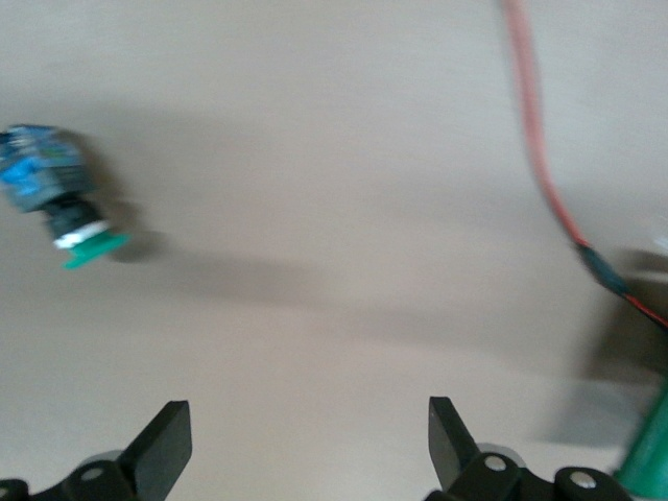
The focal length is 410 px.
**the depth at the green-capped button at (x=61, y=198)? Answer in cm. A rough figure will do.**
23 cm.

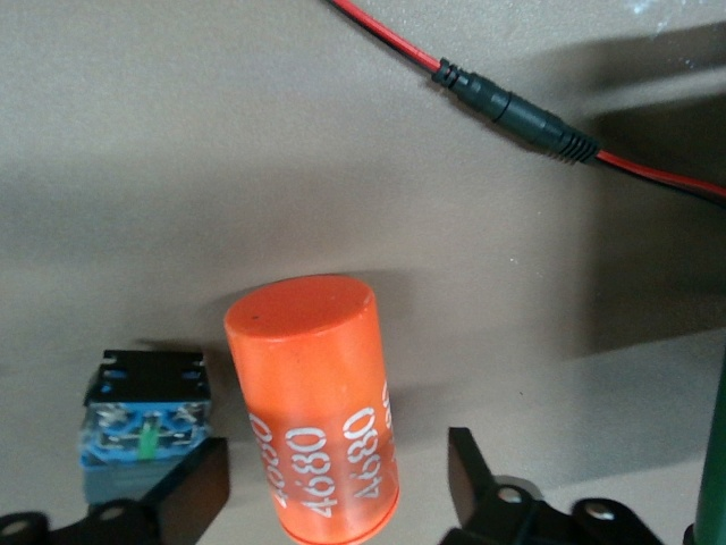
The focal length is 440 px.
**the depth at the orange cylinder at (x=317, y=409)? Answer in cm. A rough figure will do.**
12 cm.

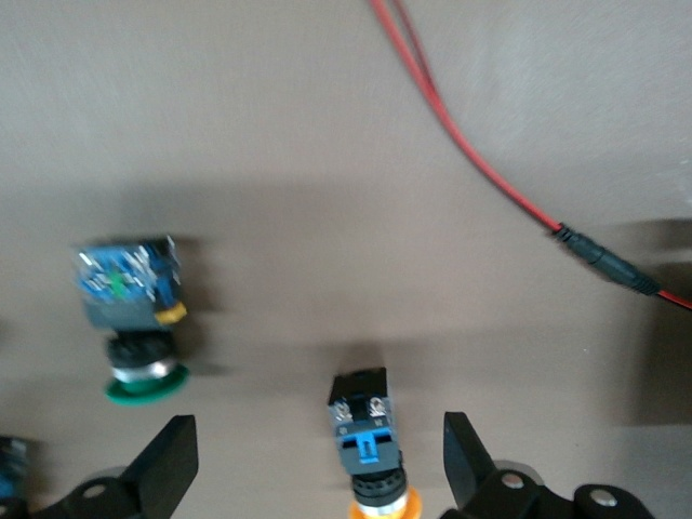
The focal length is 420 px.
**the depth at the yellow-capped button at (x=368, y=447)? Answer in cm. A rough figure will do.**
20 cm.

